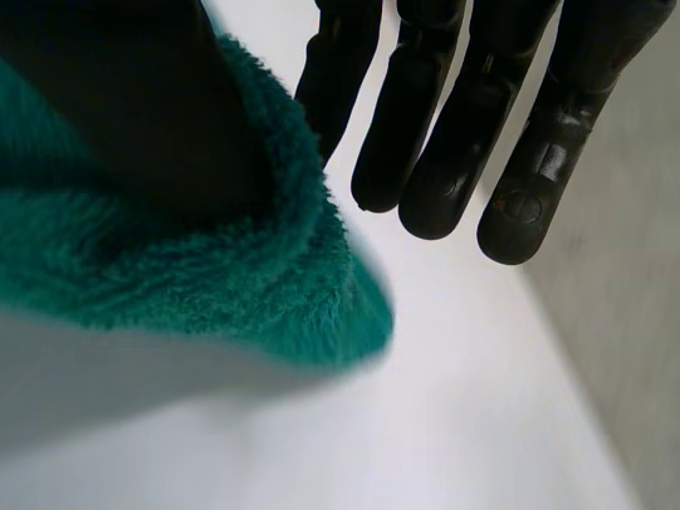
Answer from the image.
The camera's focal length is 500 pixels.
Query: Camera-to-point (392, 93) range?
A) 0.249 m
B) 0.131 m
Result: B
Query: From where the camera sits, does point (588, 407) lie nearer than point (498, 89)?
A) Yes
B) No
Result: B
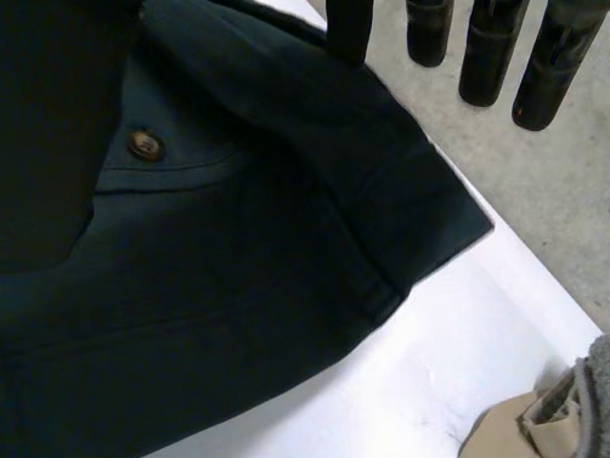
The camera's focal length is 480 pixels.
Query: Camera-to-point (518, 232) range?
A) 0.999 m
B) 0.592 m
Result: B
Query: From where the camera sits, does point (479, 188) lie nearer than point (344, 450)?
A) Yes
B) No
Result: B
